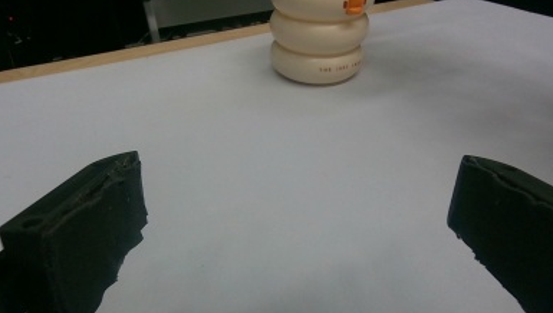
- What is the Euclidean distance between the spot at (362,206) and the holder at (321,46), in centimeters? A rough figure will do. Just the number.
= 17
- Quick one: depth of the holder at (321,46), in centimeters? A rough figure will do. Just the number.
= 30
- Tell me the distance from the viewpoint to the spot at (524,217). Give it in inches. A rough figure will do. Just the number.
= 3
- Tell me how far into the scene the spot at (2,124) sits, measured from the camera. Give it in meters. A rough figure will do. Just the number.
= 0.28
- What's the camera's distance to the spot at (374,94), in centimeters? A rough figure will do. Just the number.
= 32
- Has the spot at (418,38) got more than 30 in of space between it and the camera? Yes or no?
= no
